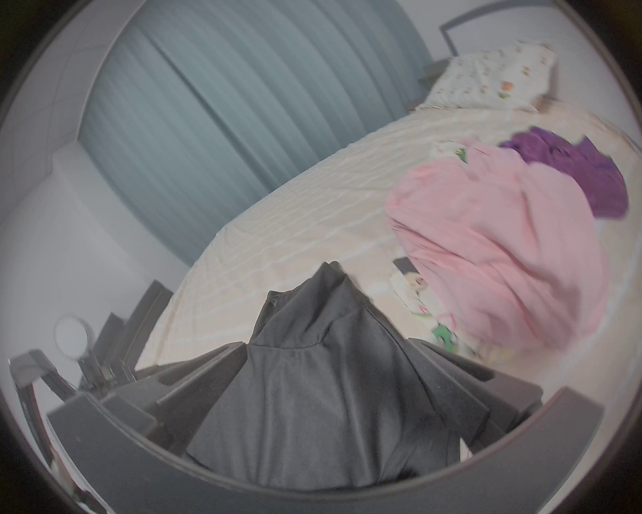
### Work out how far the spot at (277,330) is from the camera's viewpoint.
Depth: 8.1 in.

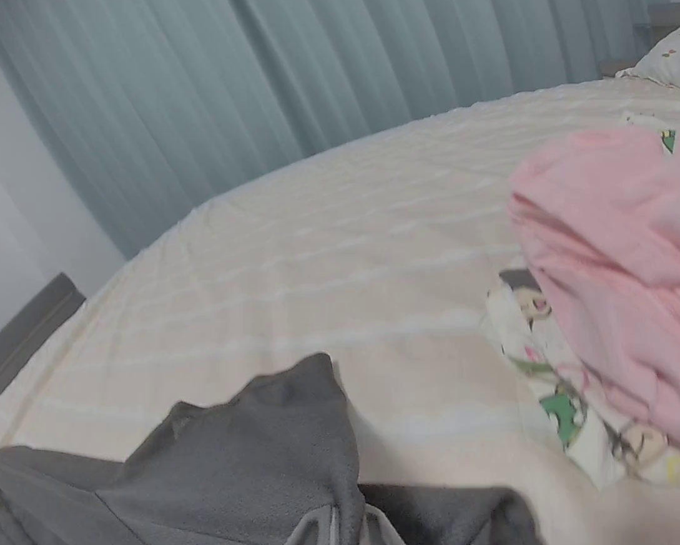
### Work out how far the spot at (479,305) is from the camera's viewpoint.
Depth: 7.9 in.

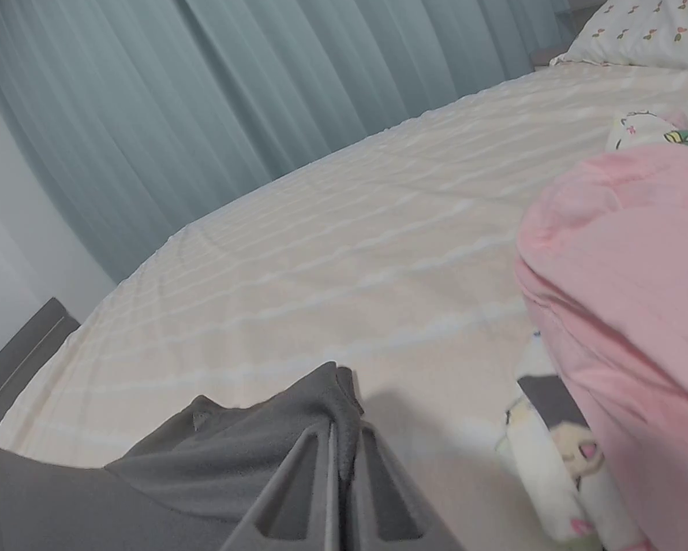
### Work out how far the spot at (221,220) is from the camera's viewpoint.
Depth: 35.7 in.

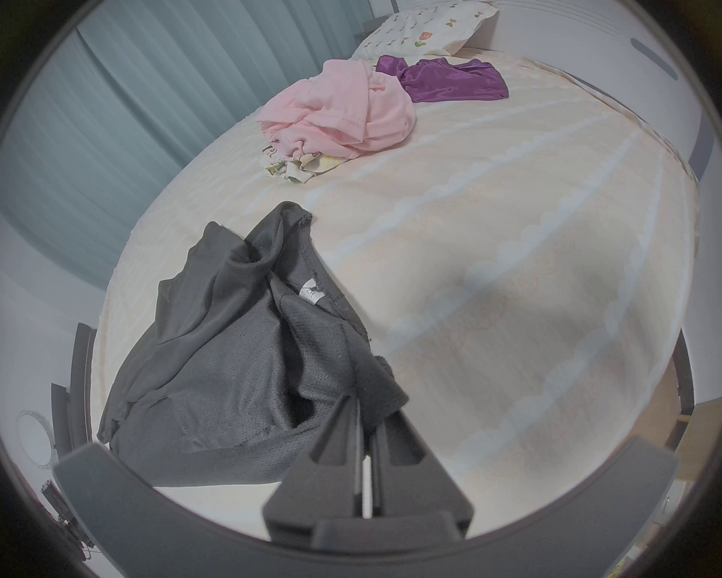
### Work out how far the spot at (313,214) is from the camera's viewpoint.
Depth: 6.7 in.

